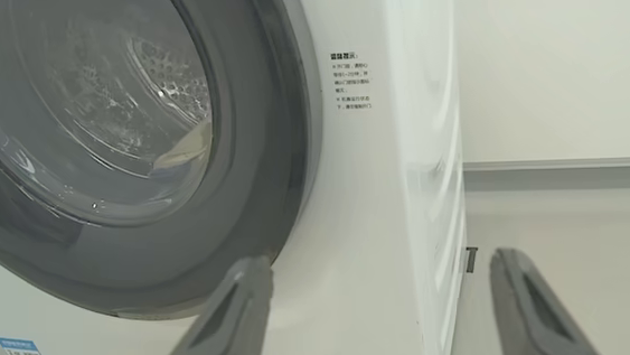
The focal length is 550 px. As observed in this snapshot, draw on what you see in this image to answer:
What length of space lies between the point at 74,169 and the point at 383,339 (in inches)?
15.10

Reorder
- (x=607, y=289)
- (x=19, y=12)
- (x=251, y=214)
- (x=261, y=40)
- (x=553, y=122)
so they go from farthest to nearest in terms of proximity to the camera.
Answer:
(x=553, y=122)
(x=607, y=289)
(x=19, y=12)
(x=251, y=214)
(x=261, y=40)

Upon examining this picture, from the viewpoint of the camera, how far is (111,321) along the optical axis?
676mm

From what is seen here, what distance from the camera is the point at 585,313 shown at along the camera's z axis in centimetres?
77.8

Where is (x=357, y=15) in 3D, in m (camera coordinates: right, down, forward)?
(0.032, -0.120, 0.414)

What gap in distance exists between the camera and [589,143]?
3.443ft

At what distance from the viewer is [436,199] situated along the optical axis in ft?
1.979

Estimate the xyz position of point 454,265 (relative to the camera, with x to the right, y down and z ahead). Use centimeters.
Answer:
(20.4, 13.0, 78.9)

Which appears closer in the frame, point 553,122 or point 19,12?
point 19,12

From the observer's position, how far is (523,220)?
104.7 cm

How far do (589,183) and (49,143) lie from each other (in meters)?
1.005

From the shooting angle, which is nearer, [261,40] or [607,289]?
[261,40]

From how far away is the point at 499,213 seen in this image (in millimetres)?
1088

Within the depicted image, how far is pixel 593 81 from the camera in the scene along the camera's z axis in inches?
39.12

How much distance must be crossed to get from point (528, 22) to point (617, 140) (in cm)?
29.8

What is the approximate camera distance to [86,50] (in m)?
0.599

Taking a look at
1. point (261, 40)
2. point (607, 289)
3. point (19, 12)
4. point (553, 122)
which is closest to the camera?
point (261, 40)

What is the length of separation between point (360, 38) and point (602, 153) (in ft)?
2.730

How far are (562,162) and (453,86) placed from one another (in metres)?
0.486

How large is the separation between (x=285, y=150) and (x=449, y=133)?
1.031ft

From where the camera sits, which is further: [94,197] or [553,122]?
[553,122]

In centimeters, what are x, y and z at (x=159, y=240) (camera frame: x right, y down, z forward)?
(-15.1, 6.2, 55.8)

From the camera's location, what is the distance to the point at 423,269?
52.4 cm
